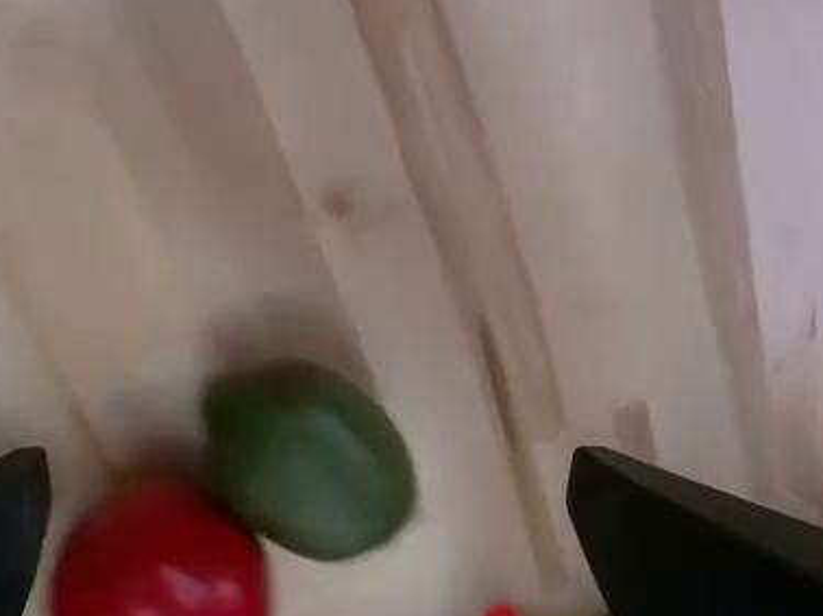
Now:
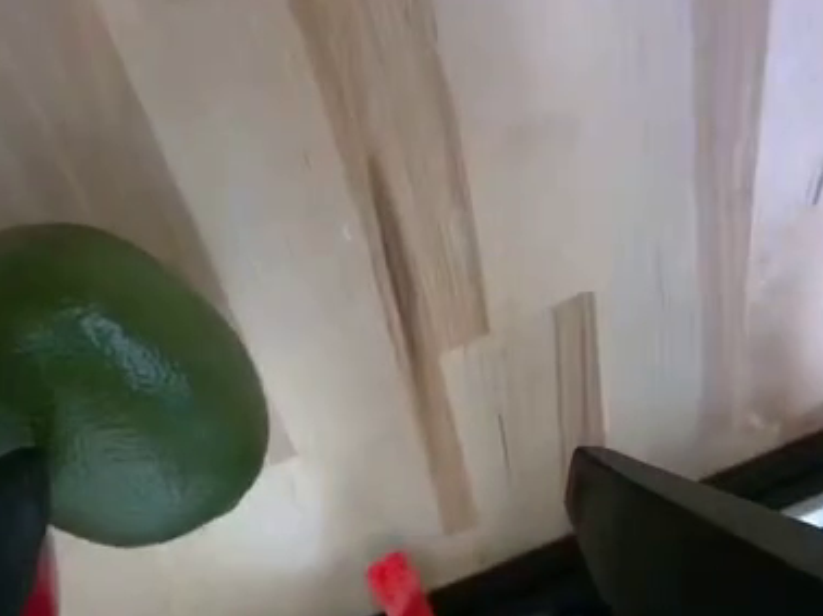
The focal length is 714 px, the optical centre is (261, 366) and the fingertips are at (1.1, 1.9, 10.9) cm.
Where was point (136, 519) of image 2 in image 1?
[334, 542]
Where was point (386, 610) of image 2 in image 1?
out of view
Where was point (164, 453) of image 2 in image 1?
[356, 499]
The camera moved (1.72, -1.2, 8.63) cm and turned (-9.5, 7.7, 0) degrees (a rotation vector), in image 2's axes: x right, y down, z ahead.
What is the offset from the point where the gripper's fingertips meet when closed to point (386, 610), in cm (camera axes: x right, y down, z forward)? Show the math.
In image 1: out of view, so can't triangulate
Estimated depth ≈ 22.3 cm
Right of the camera = (x − centre x) × depth / focal length = (386 − 261) × 22.3 / 714 = 3.9 cm
Down from the camera = (y − centre y) × depth / focal length = (610 − 366) × 22.3 / 714 = 7.6 cm
From the fingertips = (right, down, depth) − fingertips = (3.9, 7.6, 22.3) − (1.1, 1.9, 10.9) = (2.8, 5.7, 11.4) cm
If I closed now, would that point be between the fingertips? no
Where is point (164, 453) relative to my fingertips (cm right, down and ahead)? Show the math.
In image 1: (356, 499)
Lens distortion: small
Without the rotation = (356, 499) rotated by (9.5, -7.7, 0) degrees = (259, 378)
Shift in x = 259 − 164 = 95 px
Pixels from centre = 259 − 261 = -2 px
Depth = (focal length × move right − pixels from centre × move ahead) / shift = (714 × 1.72 − (-2) × 8.63) / 95 = (1228.08 − (-17.26)) / 95 = 1245.34 / 95 = 13.1 cm
Right of the camera = (x − centre x) × depth / focal length = (164 − 261) × 13.1 / 714 = -1.8 cm
Down from the camera = (y − centre y) × depth / focal length = (453 − 366) × 13.1 / 714 = 1.6 cm
From the fingertips = (right, down, depth) − fingertips = (-1.8, 1.6, 13.1) − (1.1, 1.9, 10.9) = (-2.9, -0.3, 2.2) cm
If I closed now, would that point be between the fingertips? no
